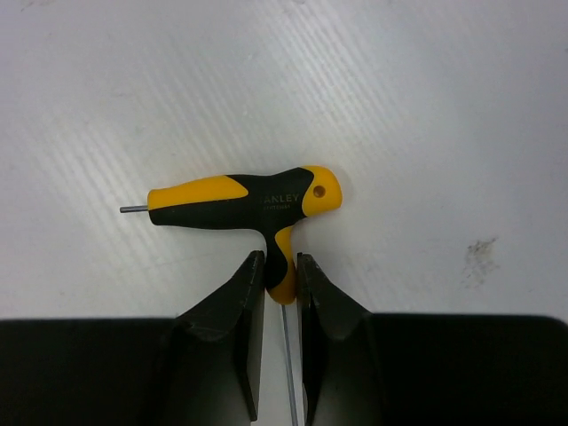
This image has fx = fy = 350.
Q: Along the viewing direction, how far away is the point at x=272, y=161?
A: From where the picture was taken, the point at x=272, y=161 is about 15.0 centimetres away.
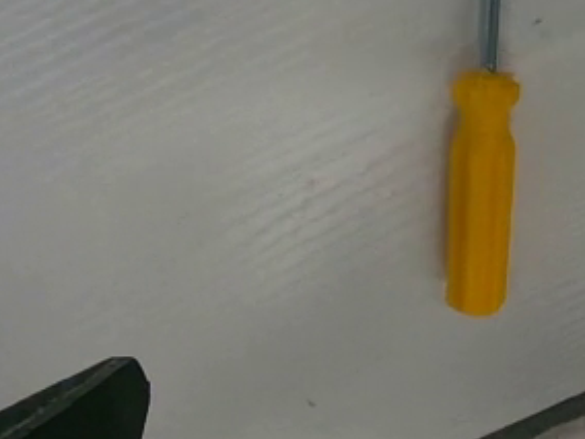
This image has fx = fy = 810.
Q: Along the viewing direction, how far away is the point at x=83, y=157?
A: From where the picture was taken, the point at x=83, y=157 is about 21.7 centimetres away.
